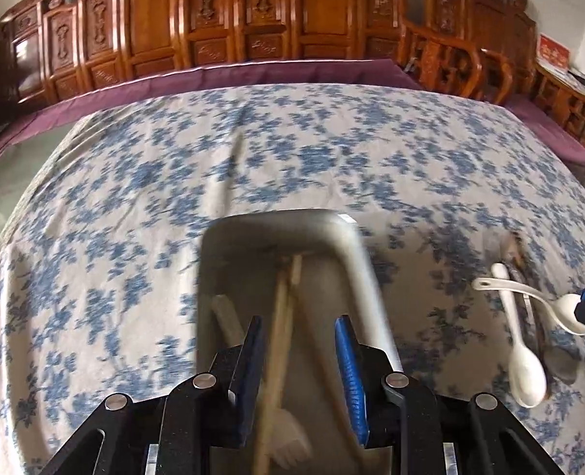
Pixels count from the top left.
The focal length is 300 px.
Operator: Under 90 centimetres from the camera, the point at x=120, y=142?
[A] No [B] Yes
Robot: B
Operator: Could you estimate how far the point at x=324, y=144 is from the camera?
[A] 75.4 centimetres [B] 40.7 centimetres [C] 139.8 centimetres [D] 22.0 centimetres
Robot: B
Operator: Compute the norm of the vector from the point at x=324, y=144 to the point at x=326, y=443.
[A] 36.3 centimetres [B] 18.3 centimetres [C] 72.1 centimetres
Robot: A
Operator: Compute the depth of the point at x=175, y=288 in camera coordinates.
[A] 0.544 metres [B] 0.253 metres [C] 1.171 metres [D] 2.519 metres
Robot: B
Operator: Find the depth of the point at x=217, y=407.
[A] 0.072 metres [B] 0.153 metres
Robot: A
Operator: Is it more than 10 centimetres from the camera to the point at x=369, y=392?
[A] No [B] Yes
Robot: A
